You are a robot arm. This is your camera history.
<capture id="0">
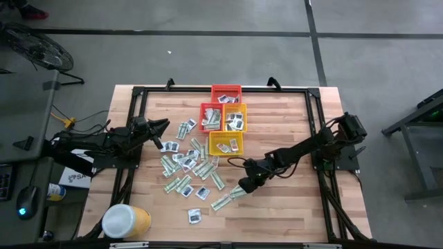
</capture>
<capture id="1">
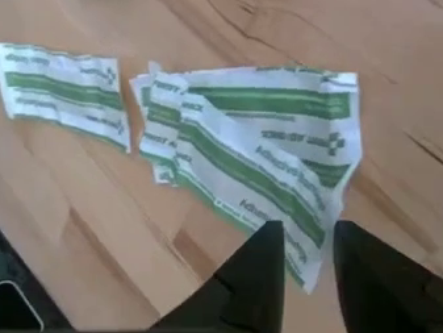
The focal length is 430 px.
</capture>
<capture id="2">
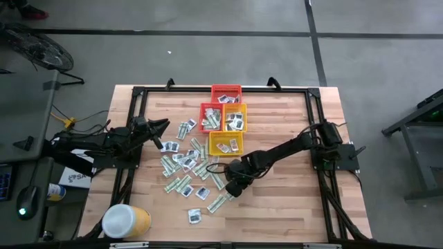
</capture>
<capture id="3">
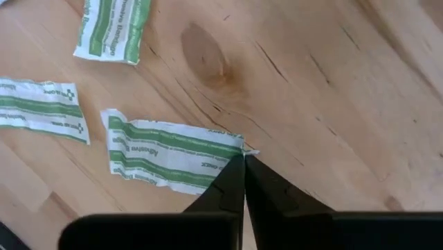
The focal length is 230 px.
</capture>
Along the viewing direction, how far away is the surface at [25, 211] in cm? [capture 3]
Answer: The camera sees the surface at [25, 211] at a depth of 11.2 centimeters.
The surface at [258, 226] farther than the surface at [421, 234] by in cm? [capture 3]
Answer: The camera's distance to the surface at [258, 226] is greater than its distance to the surface at [421, 234] by 4.2 centimeters.
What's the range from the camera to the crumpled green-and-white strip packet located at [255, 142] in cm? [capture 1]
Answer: Along the camera's viewing axis, the crumpled green-and-white strip packet located at [255, 142] is 13.2 centimeters out.
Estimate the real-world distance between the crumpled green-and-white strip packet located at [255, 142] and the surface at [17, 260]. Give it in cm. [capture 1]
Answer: The surface at [17, 260] lies at a distance from the crumpled green-and-white strip packet located at [255, 142] of about 23.0 centimeters.
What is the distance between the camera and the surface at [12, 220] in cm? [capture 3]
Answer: As far as I can tell, the surface at [12, 220] is 11.7 centimeters from the camera.
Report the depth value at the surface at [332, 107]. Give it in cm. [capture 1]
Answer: The range from the camera to the surface at [332, 107] is 11.1 centimeters.
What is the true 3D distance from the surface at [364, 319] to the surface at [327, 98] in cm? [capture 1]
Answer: The vector from the surface at [364, 319] to the surface at [327, 98] has a length of 5.7 centimeters.
